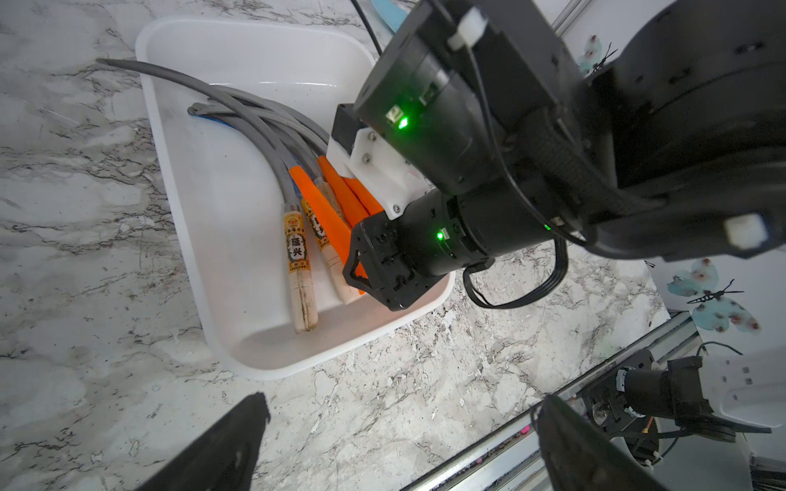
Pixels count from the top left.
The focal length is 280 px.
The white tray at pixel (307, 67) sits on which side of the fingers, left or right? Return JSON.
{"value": "left"}
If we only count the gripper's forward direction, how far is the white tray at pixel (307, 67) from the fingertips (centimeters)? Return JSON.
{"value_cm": 37.9}
